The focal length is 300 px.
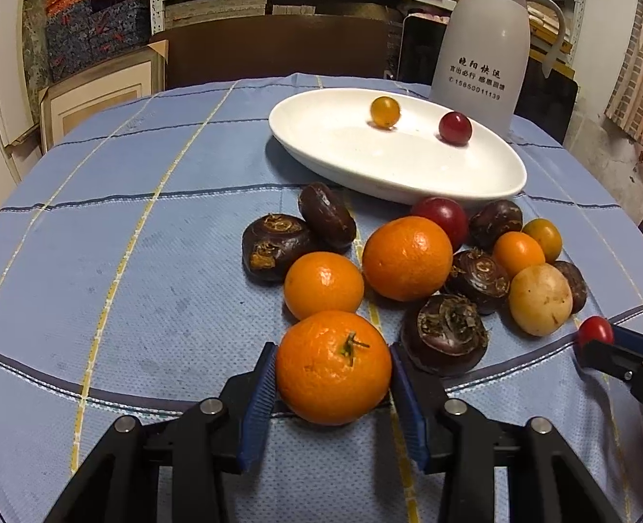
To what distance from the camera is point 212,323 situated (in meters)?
0.14

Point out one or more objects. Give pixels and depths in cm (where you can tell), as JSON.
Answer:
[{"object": "white oval plate", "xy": [337, 152]}, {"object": "small yellow tomato", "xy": [385, 112], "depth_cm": 30.1}, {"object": "white jug", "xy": [484, 41]}, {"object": "tabletop", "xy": [95, 259], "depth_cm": 16.9}]

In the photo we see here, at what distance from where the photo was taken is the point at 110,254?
173 mm

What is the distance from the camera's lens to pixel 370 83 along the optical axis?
0.50m

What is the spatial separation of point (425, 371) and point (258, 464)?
0.282 ft

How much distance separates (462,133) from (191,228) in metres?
0.30

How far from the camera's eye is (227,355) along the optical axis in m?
0.13

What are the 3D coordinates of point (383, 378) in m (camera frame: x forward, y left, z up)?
(0.098, -0.022, -0.041)

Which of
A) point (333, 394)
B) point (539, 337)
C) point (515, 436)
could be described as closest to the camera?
point (515, 436)

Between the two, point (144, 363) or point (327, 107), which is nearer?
point (144, 363)

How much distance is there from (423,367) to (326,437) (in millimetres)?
54

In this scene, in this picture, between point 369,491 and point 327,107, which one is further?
point 327,107

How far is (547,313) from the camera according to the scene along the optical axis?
12.6cm

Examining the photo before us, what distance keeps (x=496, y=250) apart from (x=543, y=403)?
0.334ft

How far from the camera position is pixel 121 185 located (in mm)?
231

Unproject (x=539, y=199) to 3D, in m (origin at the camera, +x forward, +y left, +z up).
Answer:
(0.267, -0.247, 0.075)

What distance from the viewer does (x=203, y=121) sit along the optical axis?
1.102 ft

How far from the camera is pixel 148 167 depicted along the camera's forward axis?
0.25 m
